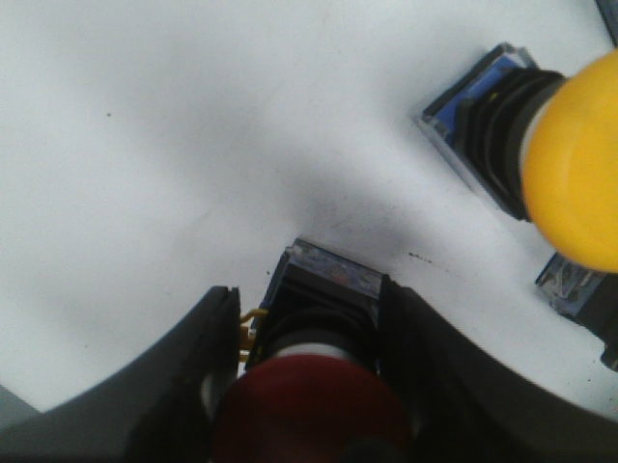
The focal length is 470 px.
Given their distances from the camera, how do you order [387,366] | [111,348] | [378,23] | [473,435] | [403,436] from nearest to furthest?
[473,435], [403,436], [387,366], [378,23], [111,348]

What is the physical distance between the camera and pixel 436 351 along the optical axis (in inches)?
3.50

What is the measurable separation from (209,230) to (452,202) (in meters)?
0.080

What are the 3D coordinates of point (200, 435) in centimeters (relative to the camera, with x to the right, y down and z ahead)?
(-2.0, 4.2, 8.8)

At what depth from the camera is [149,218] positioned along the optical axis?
15.3cm

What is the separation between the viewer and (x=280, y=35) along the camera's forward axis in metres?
0.140

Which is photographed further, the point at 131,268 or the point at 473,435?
the point at 131,268

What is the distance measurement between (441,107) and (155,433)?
10.1 centimetres

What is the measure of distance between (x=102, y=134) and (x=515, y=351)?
157 millimetres

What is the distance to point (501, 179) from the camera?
110mm

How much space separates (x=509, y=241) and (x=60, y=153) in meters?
0.147

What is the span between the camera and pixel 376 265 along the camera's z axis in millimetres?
160

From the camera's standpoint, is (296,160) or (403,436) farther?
(296,160)

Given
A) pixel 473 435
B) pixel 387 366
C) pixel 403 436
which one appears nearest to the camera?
pixel 473 435

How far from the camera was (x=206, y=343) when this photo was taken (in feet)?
0.307

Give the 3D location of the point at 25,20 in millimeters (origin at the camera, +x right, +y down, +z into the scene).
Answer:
(-81, -54, 136)

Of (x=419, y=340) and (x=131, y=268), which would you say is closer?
(x=419, y=340)

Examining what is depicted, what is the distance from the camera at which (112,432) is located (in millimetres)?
61

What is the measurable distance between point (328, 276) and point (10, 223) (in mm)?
103

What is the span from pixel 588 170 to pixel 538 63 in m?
0.083

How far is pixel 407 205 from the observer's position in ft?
0.509

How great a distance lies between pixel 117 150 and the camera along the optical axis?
0.482 feet

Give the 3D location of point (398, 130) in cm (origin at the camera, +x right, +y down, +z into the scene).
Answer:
(2.8, -2.5, 14.8)
